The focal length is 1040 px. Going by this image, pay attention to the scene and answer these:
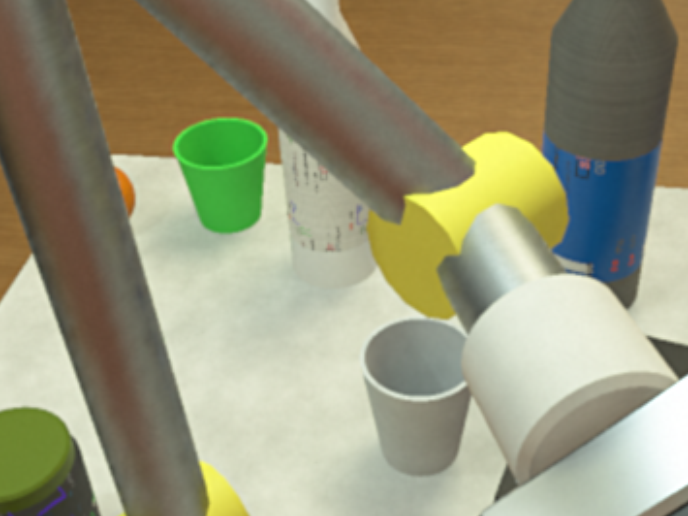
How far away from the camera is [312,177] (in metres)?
0.818

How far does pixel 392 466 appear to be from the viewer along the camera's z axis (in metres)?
0.734

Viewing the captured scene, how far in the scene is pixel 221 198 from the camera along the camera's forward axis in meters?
0.923

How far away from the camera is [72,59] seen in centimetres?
38.2

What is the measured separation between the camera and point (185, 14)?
0.349 metres

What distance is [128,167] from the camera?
3.445ft

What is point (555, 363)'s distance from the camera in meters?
0.305

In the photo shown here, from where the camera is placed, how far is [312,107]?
0.363 meters
